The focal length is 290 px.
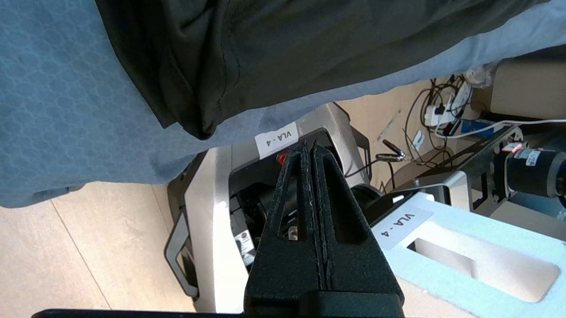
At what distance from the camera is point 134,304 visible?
0.802 metres

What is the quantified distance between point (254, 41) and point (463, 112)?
1.635 m

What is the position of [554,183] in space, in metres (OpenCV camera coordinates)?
(0.467, 0.035, 0.487)

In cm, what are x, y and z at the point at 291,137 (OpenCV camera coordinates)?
(2.0, -5.5, 62.2)

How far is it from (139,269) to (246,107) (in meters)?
0.789

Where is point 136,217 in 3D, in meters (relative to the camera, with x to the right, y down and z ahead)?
(-0.374, 0.140, 0.737)

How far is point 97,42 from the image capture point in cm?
13.0

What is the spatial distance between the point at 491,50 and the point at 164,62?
0.432 m

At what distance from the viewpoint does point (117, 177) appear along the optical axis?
19.5 cm

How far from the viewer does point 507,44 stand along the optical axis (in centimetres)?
39.1

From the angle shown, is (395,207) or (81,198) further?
(81,198)

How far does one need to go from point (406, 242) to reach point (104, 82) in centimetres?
37.4

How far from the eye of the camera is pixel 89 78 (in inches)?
5.45

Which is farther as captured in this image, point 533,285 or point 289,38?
point 533,285

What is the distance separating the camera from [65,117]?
0.145 metres

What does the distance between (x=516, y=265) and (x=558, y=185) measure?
28.6 cm

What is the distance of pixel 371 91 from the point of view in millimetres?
320

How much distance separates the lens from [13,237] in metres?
0.605

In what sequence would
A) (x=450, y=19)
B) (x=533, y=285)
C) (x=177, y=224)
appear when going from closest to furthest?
(x=450, y=19), (x=533, y=285), (x=177, y=224)

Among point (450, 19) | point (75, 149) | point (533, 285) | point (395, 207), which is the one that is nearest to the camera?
point (75, 149)

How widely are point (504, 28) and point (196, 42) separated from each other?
421 mm

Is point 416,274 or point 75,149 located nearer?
point 75,149

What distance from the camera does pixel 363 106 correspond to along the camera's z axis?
1.074 metres
